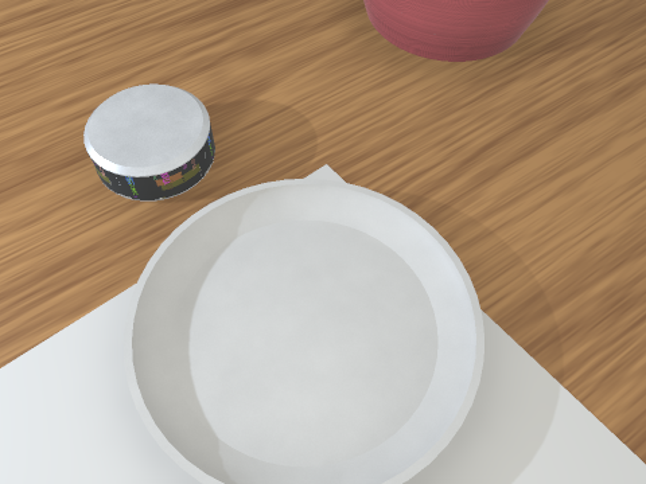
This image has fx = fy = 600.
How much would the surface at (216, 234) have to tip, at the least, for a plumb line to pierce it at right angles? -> approximately 30 degrees
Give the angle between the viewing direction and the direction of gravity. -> approximately 33 degrees
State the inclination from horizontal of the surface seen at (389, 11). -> approximately 75 degrees
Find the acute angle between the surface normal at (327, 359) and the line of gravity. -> approximately 0 degrees
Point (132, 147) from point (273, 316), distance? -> approximately 15cm
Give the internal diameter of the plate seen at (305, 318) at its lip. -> approximately 20cm
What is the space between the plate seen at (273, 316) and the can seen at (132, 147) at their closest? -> approximately 3cm
